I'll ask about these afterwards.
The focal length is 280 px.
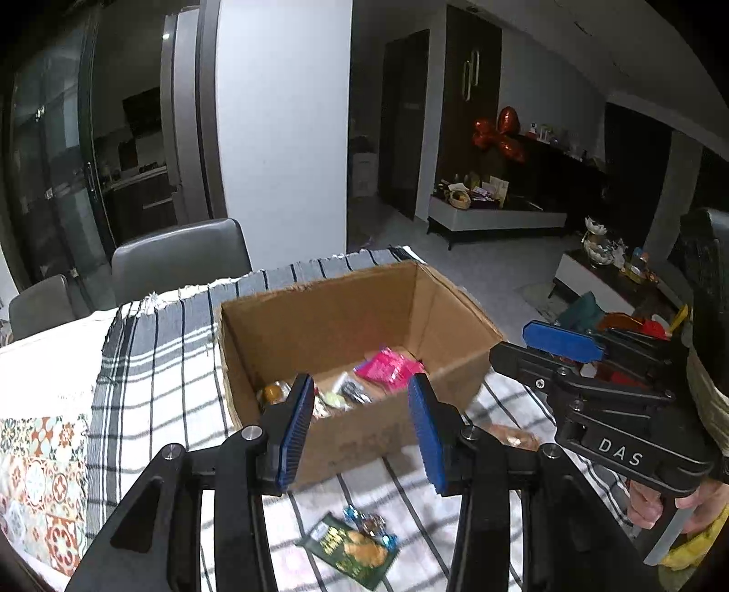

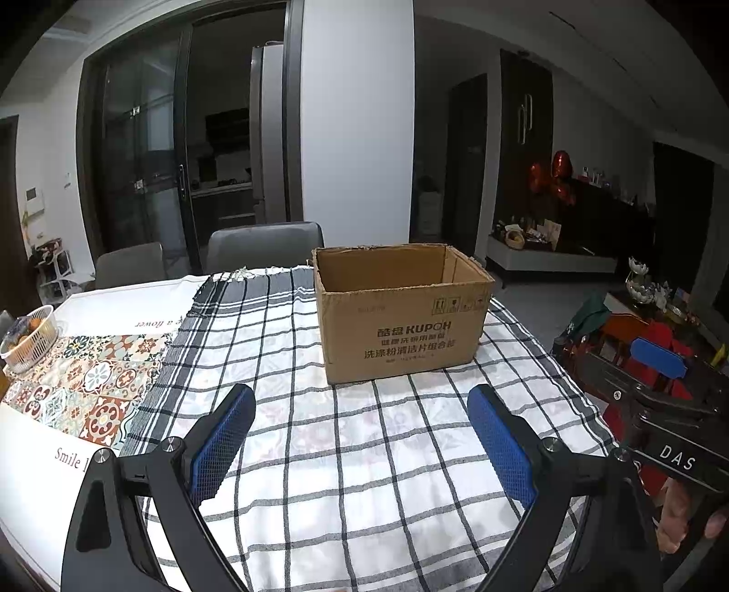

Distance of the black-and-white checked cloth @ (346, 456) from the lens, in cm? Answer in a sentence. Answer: Seen from the camera, the black-and-white checked cloth @ (346, 456) lies at a depth of 29 cm.
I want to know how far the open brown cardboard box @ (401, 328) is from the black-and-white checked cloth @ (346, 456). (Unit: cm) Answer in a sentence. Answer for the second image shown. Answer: The open brown cardboard box @ (401, 328) and the black-and-white checked cloth @ (346, 456) sit about 17 cm from each other.
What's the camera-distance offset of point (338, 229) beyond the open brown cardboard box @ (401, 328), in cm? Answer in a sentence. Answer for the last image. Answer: The distance from the camera to point (338, 229) exceeds that to the open brown cardboard box @ (401, 328) by 115 cm.
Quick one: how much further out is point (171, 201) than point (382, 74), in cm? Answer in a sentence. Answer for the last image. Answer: The extra depth of point (171, 201) over point (382, 74) is 26 cm.
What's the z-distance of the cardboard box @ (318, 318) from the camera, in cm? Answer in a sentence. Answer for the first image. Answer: The z-distance from the camera to the cardboard box @ (318, 318) is 31 cm.
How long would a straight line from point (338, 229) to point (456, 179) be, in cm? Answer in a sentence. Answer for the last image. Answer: Point (338, 229) and point (456, 179) sit about 231 cm from each other.
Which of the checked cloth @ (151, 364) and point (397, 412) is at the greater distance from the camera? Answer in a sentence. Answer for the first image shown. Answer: For the checked cloth @ (151, 364) versus point (397, 412), the deeper object is the checked cloth @ (151, 364).
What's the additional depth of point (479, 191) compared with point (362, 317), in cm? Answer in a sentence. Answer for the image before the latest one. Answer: Relative to point (362, 317), point (479, 191) is further back by 186 cm.
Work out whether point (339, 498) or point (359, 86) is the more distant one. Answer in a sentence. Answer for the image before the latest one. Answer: For point (339, 498) versus point (359, 86), the deeper object is point (359, 86).
